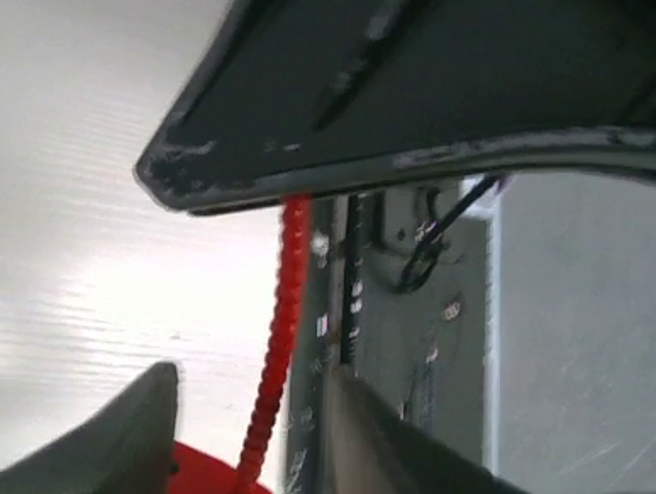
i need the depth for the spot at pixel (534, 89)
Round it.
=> 10 cm
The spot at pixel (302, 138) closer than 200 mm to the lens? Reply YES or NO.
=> YES
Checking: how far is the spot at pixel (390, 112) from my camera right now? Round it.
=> 11 cm
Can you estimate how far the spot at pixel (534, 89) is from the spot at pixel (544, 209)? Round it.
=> 43 cm
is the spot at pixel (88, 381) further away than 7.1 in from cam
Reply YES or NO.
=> YES
